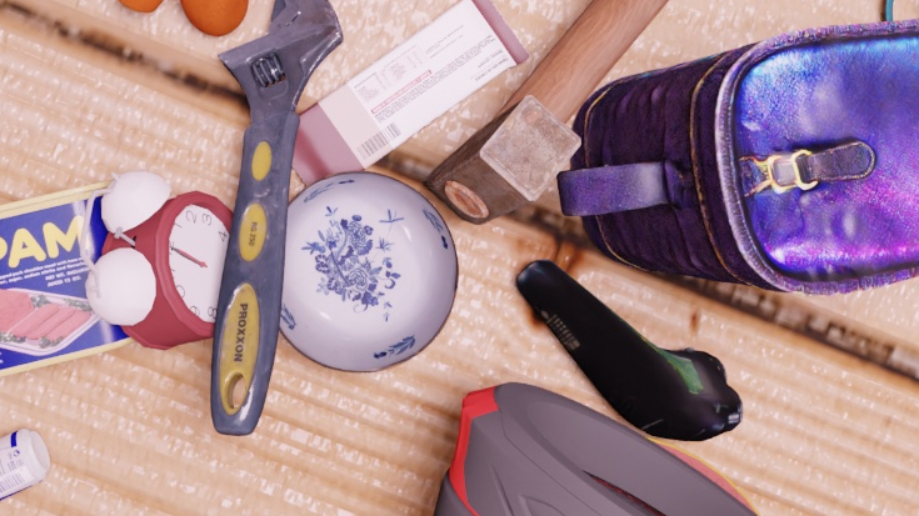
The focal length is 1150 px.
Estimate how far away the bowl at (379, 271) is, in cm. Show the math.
Opposite edges: (369, 172), (369, 372)
Real size parallel to the image plane ≈ 11.8 cm
Size in pixels = 372 − 172 = 200 px
Distance = focal length × real size / size in pixels = 1150 × 11.8 / 200 = 67.8 cm
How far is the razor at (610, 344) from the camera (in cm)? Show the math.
Opposite edges: (516, 284), (742, 417)
Real size parallel to the image plane ≈ 15.7 cm
Size in pixels = √((742 − 516)² + (417 − 284)²) = 262 px
Distance = focal length × real size / size in pixels = 1150 × 15.7 / 262 = 68.9 cm
